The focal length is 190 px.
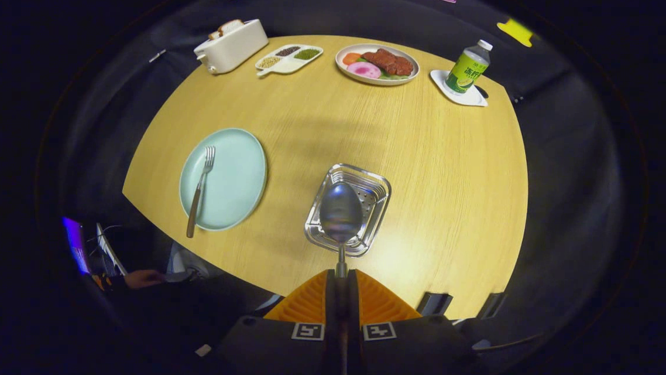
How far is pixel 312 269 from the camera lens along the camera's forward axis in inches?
10.83

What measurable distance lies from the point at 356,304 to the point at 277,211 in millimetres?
242

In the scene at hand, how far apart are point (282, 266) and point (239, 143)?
267mm

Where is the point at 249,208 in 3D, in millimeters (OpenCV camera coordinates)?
(-137, 37, 292)

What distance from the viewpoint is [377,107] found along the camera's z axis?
33.6 cm

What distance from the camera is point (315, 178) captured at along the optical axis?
310mm

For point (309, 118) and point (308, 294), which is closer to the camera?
point (308, 294)

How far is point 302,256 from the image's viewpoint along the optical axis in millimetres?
281

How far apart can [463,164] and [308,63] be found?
453 millimetres

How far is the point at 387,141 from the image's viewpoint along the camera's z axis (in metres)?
0.316

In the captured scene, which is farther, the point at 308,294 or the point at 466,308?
the point at 466,308

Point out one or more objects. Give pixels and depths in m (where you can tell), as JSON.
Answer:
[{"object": "white toaster", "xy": [231, 46]}, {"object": "green-labelled bottle", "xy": [468, 67]}, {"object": "light wooden table", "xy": [433, 172], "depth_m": 0.295}, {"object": "white coaster", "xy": [480, 99], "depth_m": 0.316}, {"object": "lit screen", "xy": [76, 244]}, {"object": "cutlery holder", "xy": [374, 185]}]

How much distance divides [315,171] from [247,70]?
0.442m

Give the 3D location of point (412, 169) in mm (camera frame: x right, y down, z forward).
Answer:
(132, -37, 300)

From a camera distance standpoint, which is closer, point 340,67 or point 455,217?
point 455,217

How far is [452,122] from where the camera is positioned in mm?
316

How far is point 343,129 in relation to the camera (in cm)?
32.9

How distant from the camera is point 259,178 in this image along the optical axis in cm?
30.8
